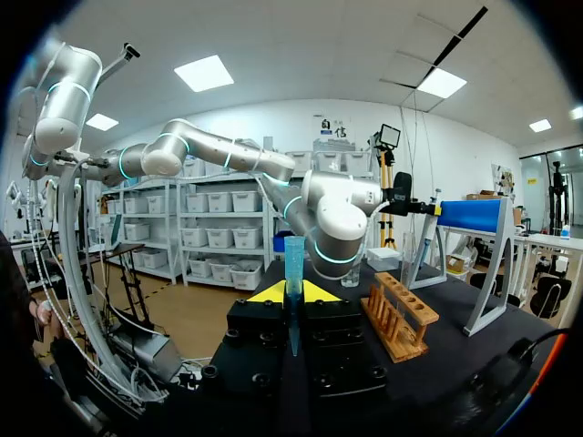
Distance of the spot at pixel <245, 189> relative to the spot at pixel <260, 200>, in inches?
distance from the spot at pixel <260, 200> to the spot at pixel <245, 189> is roughly 15.5 in
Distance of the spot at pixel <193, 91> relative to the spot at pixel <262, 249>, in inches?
distance from the spot at pixel <262, 249> to the spot at pixel <193, 91> is roughly 92.5 in
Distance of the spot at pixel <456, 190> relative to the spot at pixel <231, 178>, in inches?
distance from the spot at pixel <231, 178> to the spot at pixel <456, 190> is roughly 138.7 in
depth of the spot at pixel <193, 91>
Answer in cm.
The spot at pixel <193, 91> lies at roughly 200.7 cm from the camera.
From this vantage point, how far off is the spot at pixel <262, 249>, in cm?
The camera sees the spot at pixel <262, 249> at a depth of 206.9 cm.
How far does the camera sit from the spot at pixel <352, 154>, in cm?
From where the picture was taken, the spot at pixel <352, 154> is about 198.2 cm away.
